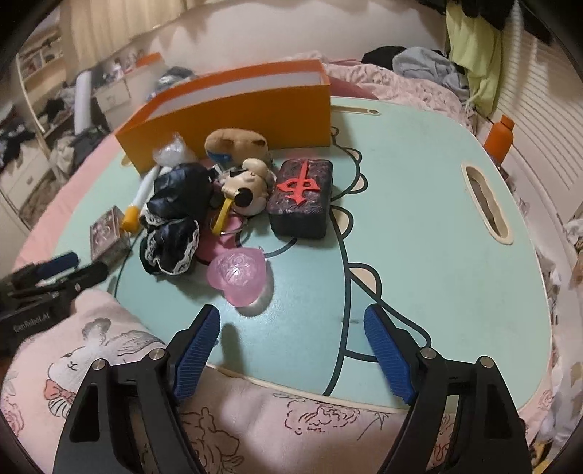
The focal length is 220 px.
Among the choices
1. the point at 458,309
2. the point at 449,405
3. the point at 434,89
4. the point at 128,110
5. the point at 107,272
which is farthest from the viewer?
the point at 128,110

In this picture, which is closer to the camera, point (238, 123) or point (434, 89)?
point (238, 123)

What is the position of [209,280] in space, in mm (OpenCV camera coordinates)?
(-56, 17, 149)

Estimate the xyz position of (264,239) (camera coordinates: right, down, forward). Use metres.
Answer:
(-0.019, -0.012, 0.167)

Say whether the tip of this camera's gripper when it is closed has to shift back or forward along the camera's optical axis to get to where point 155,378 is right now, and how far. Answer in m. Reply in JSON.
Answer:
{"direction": "back", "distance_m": 0.069}

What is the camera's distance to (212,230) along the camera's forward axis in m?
0.168

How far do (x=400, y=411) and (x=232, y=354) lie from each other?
0.106 m

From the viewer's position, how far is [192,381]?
2.97 inches

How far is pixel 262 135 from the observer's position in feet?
0.649

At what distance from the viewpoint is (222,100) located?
0.162m

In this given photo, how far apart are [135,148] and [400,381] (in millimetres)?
320

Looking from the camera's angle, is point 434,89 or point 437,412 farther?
point 434,89

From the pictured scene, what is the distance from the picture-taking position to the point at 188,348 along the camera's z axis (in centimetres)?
7.9

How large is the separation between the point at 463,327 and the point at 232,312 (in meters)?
0.157

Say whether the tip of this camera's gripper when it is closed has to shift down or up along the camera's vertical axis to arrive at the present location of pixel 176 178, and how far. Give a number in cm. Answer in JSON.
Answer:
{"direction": "up", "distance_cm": 9.4}

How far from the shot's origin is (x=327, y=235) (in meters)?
0.161

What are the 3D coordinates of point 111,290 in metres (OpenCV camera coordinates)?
(-0.169, 0.033, 0.162)

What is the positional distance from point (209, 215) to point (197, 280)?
0.184ft

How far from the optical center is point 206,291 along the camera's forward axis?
0.152 metres

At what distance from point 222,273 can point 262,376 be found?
72 mm

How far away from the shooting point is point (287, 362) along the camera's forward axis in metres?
0.120

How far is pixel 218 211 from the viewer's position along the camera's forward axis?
0.177 meters

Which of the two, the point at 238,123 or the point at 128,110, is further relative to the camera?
the point at 128,110

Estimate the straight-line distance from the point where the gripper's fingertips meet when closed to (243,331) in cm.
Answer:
3.3

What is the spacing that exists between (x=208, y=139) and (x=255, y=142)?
41mm

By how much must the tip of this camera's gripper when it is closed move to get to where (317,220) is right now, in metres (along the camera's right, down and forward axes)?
(0.017, -0.060, 0.019)

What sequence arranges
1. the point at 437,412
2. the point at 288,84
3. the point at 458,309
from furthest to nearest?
1. the point at 288,84
2. the point at 458,309
3. the point at 437,412
